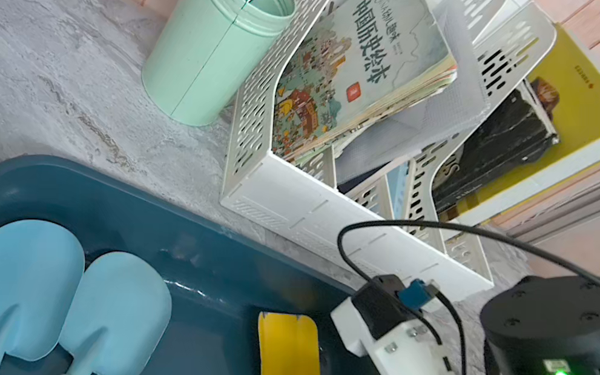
the surface at x=416, y=365 camera range:
0.247 meters
the surface at x=447, y=51 depth:
0.349 meters
the surface at x=498, y=265 range from camera:
0.776 meters
